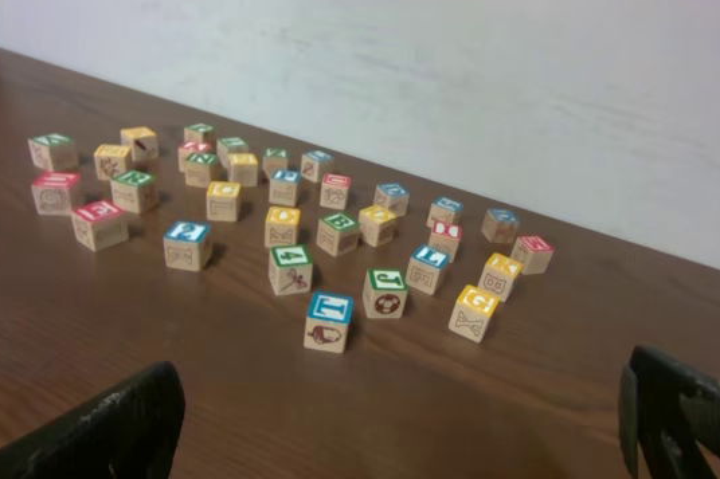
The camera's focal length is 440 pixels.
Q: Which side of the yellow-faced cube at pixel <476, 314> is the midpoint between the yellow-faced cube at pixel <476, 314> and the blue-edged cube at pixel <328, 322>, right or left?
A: left
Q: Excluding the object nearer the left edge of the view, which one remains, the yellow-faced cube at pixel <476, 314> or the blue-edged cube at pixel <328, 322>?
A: the yellow-faced cube
